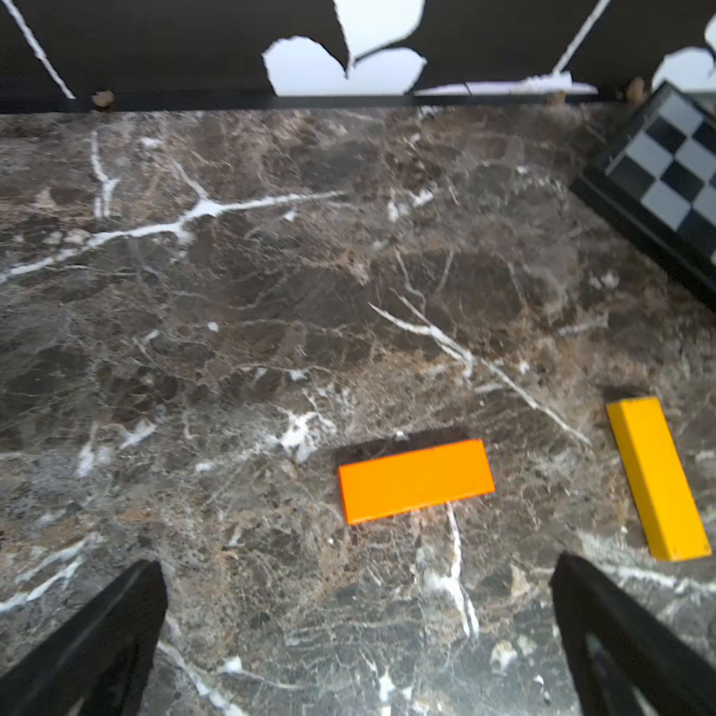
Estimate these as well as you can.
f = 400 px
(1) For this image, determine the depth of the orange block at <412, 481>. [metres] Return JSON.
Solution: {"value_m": 0.229}
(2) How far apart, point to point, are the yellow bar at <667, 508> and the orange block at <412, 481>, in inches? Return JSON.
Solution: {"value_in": 6.3}
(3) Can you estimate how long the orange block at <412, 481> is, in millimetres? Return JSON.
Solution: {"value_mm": 88}
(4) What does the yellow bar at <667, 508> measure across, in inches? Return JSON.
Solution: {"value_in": 1.3}
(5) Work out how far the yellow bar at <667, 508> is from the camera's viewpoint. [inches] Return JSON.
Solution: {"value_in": 9.6}
